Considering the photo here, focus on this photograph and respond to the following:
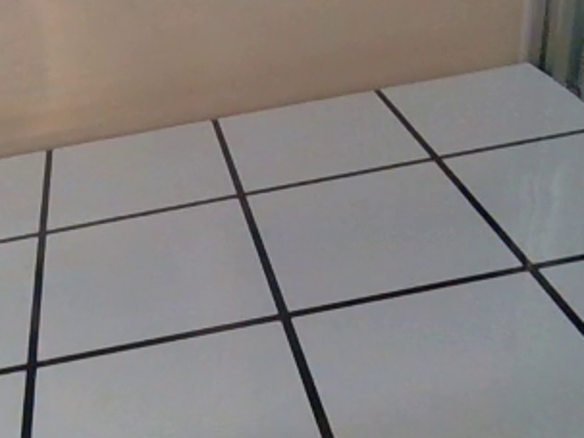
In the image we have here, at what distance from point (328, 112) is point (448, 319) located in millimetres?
198

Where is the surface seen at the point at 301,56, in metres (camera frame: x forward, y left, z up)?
(0.492, -0.005, 0.101)

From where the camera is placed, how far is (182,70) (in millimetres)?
477

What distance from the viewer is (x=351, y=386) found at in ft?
0.86

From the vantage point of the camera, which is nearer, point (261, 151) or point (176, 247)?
point (176, 247)

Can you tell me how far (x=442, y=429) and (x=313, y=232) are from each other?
0.416 ft

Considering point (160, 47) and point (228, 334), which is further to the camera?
point (160, 47)

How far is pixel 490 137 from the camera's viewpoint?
41.2 centimetres

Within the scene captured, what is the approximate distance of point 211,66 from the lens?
481mm

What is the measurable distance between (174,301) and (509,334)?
130 mm

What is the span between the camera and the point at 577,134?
0.41 meters

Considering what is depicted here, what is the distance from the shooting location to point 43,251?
1.158 feet

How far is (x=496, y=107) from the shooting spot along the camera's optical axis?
44.4 cm

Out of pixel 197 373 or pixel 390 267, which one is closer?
pixel 197 373

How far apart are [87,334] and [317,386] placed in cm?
9.6

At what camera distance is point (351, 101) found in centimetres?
46.6

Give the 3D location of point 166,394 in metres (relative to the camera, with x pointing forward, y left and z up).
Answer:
(0.263, 0.044, -0.062)

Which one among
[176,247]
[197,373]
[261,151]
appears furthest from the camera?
[261,151]

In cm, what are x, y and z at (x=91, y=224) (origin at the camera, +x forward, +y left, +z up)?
(36.8, 9.9, -0.3)

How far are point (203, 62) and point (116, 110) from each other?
2.43 inches

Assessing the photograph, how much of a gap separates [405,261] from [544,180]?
9.2 cm

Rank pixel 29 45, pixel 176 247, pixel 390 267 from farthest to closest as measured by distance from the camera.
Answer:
pixel 29 45 > pixel 176 247 > pixel 390 267

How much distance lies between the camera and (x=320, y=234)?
1.132ft
